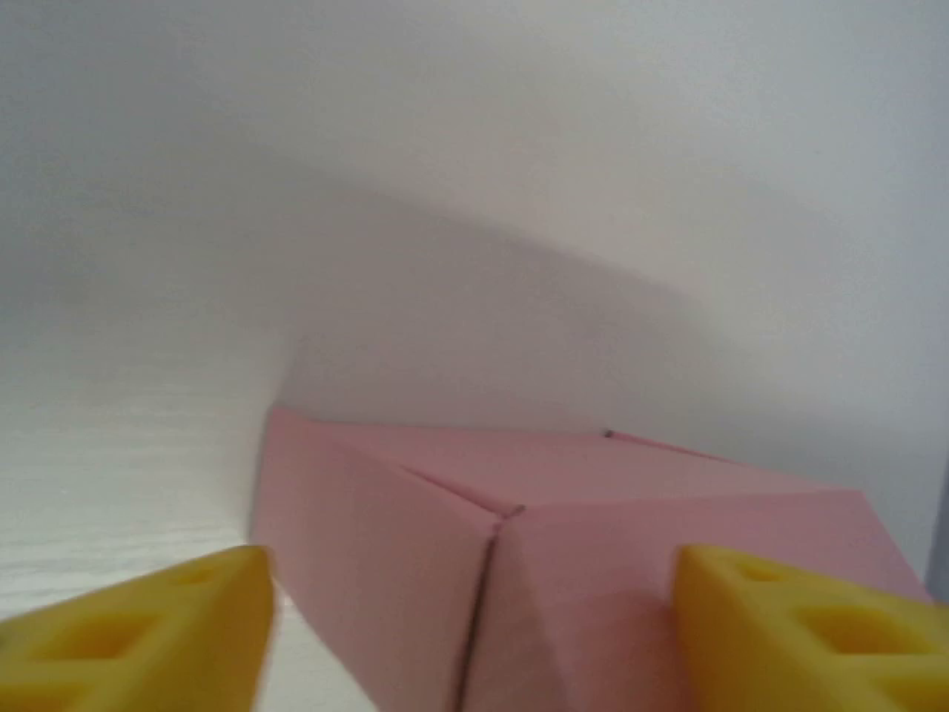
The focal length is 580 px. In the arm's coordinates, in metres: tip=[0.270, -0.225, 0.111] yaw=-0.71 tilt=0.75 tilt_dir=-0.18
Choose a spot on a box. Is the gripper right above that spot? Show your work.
Box: pixel (593, 551)
Where the gripper would land: (481, 571)
Gap right in the picture ≈ 0.017 m
Gap up in the picture ≈ 0.002 m
Picture right, in the arm's axes = (cos(yaw), sin(yaw)) = (cos(-0.71), sin(-0.71)) = (0.758, -0.652)
Picture up, in the arm's axes = (-sin(yaw), cos(yaw)) = (0.652, 0.758)
Move = gap right * picture right + gap up * picture up = 0.017 * (0.758, -0.652) + 0.002 * (0.652, 0.758) = (0.014, -0.010) m
Target = tip + move = (0.270, -0.225) + (0.014, -0.010) = (0.284, -0.235) m
Distance to move = sqrt(0.014^2 + (-0.010)^2) = 0.017 m
Lined up (within 0.02 m)? 0.017 < 0.02, so yes
